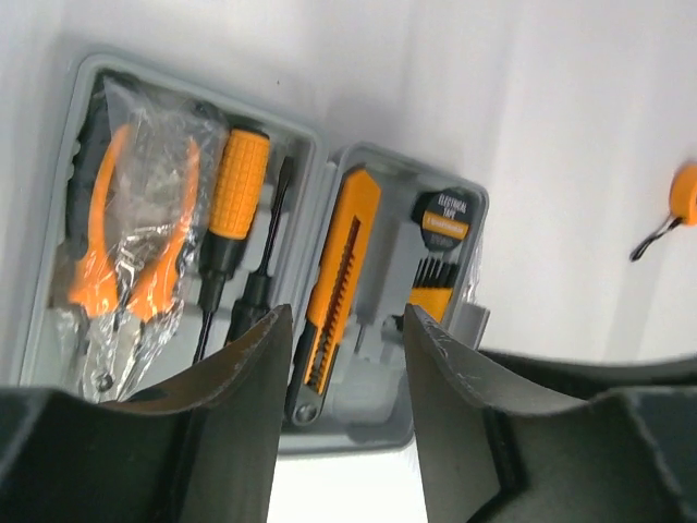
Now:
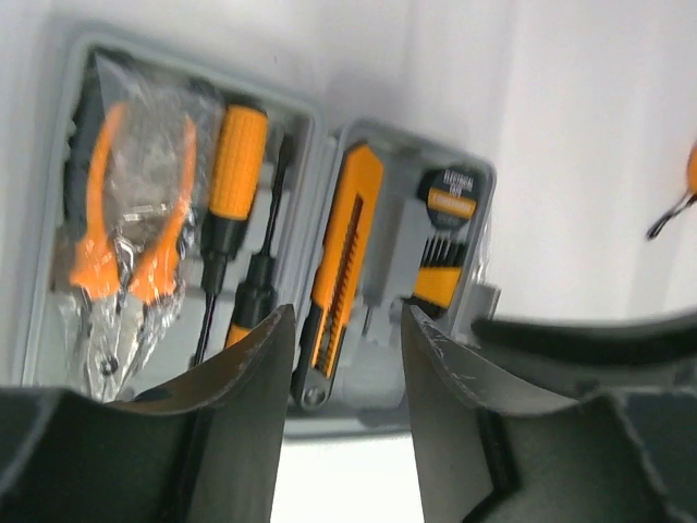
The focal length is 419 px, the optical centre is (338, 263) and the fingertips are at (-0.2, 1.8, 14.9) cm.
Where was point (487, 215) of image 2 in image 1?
[479, 237]
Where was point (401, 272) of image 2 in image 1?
[394, 292]
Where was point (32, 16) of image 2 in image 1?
[41, 36]
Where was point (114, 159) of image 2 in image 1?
[118, 180]
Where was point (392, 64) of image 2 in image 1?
[391, 90]
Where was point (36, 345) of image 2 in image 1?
[32, 361]
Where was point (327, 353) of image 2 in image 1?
[320, 371]
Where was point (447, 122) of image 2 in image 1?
[442, 147]
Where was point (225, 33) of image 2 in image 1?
[229, 55]
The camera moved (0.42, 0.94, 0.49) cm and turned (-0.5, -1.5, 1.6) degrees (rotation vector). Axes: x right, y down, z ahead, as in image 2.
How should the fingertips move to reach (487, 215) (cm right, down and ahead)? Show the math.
Same point in image 1: (479, 237)
Lens distortion: small
Without the rotation = (479, 237) rotated by (0.5, 1.5, -1.6) degrees = (491, 229)
Shift in y = 229 - 215 = 14 px
Pixels from centre = 229 - 263 = -34 px
Depth = (focal length * move down - pixels from centre * move ahead) / shift = (419 * 0.94 - (-34) * 0.49) / 14 = (393.86 - (-16.66)) / 14 = 410.52 / 14 = 29.3 cm
Right of the camera = (x - centre x) * depth / focal length = (487 - 338) * 29.3 / 419 = 10.4 cm
Down from the camera = (y - centre y) * depth / focal length = (215 - 263) * 29.3 / 419 = -3.4 cm
Offset = (right, down, depth) - fingertips = (10.4, -3.4, 29.3) - (-0.2, 1.8, 14.9) = (10.6, -5.2, 14.4) cm
If I closed now, would that point be between the fingertips? no
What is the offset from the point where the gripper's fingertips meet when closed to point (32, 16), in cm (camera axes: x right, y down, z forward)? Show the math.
Same point in image 1: (41, 36)
Lens distortion: small
Without the rotation = (41, 36) rotated by (0.5, 1.5, -1.6) degrees = (50, 44)
Shift in y = 44 - 16 = 28 px
Pixels from centre = 44 - 263 = -219 px
Depth = (focal length * move down - pixels from centre * move ahead) / shift = (419 * 0.94 - (-219) * 0.49) / 28 = (393.86 - (-107.31)) / 28 = 501.17 / 28 = 17.9 cm
Right of the camera ≈ -12.9 cm
Down from the camera ≈ -10.5 cm
Offset = (right, down, depth) - fingertips = (-12.9, -10.5, 17.9) - (-0.2, 1.8, 14.9) = (-12.7, -12.3, 3.0) cm
If I closed now, would that point be between the fingertips? no
